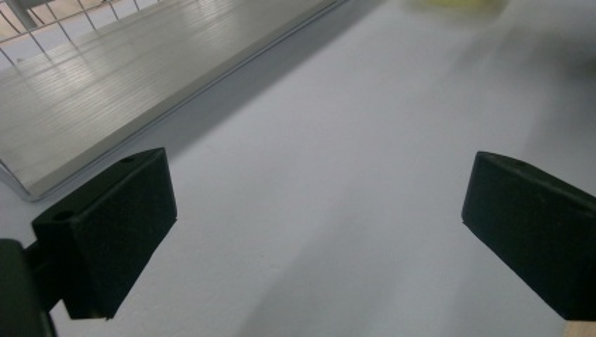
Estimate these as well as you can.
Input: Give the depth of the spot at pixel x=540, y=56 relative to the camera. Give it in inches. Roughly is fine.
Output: 11 inches
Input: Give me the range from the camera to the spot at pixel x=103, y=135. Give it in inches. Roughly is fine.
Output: 8 inches
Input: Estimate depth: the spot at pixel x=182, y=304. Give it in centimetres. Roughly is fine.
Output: 15 centimetres
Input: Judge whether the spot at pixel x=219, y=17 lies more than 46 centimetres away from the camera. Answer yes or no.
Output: no
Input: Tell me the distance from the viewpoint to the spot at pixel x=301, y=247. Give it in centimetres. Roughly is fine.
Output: 17 centimetres
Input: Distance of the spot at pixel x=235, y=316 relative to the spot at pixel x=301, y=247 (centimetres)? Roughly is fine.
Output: 5 centimetres
